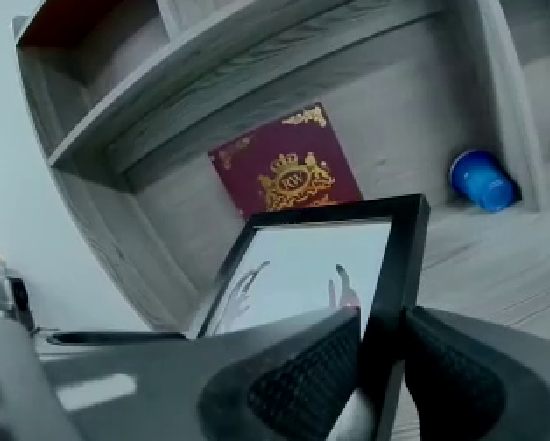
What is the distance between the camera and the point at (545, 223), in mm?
184
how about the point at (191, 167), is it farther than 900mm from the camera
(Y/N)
N
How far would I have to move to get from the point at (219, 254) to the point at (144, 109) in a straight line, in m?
0.267
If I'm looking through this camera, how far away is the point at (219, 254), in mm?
511
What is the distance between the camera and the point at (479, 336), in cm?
6.5
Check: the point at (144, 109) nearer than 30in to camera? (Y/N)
Y
